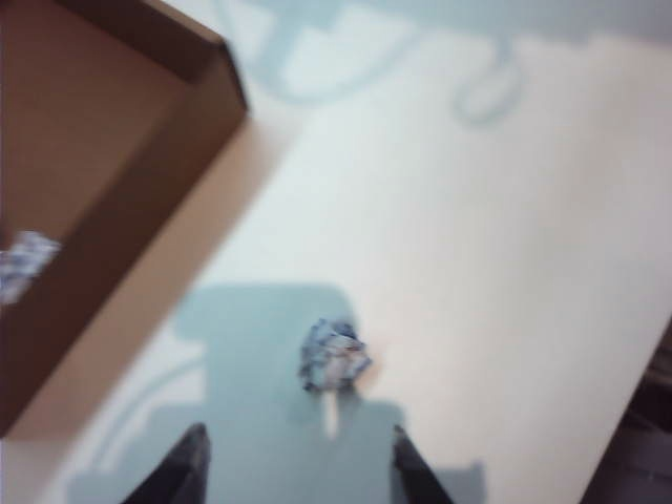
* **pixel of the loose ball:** 334,356
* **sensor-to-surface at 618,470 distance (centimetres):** 22.3
